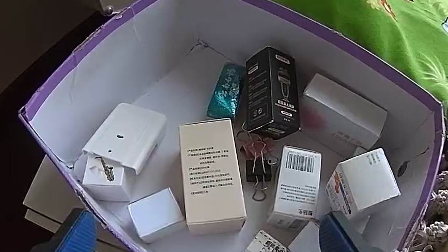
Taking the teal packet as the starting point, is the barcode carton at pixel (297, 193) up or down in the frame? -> down
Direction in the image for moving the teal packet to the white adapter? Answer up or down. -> down
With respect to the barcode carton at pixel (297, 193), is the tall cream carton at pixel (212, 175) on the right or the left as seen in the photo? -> left
